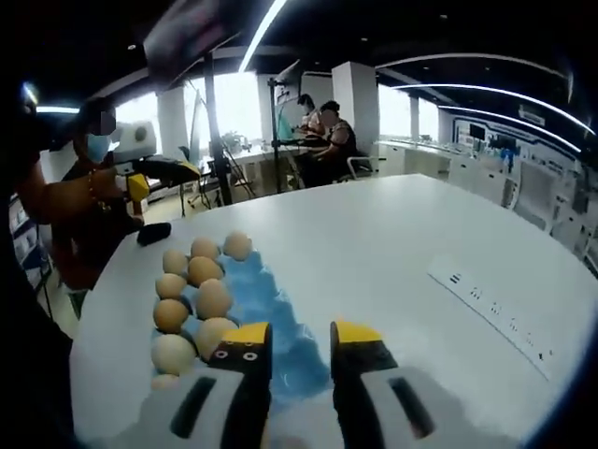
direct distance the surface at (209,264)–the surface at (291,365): 14.4 cm
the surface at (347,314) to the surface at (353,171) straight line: 186.1 cm
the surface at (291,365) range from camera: 12.9 cm
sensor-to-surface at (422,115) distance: 471.4 cm
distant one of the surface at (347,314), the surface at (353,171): The surface at (353,171)
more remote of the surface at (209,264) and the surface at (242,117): The surface at (242,117)
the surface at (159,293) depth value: 16.8 cm
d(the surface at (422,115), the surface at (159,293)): 723.2 cm
